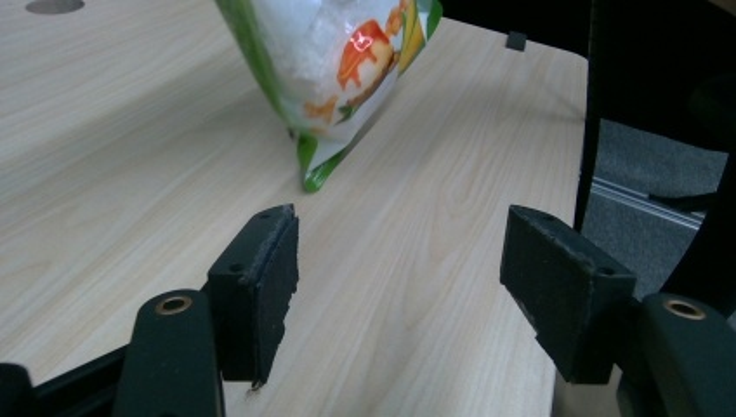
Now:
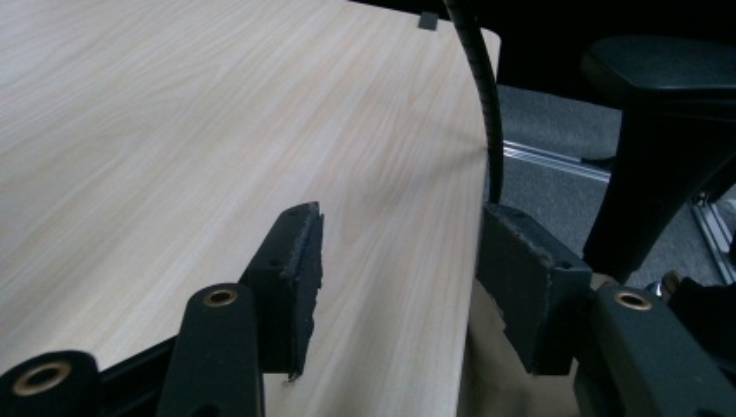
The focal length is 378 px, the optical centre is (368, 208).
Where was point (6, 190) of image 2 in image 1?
[126, 172]
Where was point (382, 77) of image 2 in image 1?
[469, 95]
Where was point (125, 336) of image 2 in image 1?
hidden
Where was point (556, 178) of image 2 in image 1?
[620, 210]
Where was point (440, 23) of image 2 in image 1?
[528, 44]
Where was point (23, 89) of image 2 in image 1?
[142, 81]
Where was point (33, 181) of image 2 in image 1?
[149, 167]
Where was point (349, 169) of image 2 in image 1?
[437, 185]
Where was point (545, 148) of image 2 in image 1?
[611, 178]
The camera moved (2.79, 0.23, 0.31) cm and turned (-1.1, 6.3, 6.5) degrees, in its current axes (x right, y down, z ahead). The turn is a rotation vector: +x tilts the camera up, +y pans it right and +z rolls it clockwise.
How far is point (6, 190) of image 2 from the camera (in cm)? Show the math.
Same point in image 1: (126, 172)
Lens distortion: small
Without the rotation = (126, 172) rotated by (1.1, -6.3, -6.5) degrees = (59, 194)
Disparity in x = 59 - 6 = 53 px
Pixels from centre = 59 - 368 = -309 px
Depth = (focal length * move right - pixels from centre * move ahead) / disparity = (378 * 2.79 - (-309) * 0.31) / 53 = (1054.62 - (-95.79)) / 53 = 1150.41 / 53 = 21.7 cm
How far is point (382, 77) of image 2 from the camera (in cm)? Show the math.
Same point in image 1: (469, 95)
Lens distortion: small
Without the rotation = (469, 95) rotated by (1.1, -6.3, -6.5) degrees = (413, 81)
Disparity in x = 413 - 382 = 31 px
Pixels from centre = 413 - 368 = 45 px
Depth = (focal length * move right - pixels from centre * move ahead) / disparity = (378 * 2.79 - 45 * 0.31) / 31 = (1054.62 - 13.95) / 31 = 1040.67 / 31 = 33.6 cm
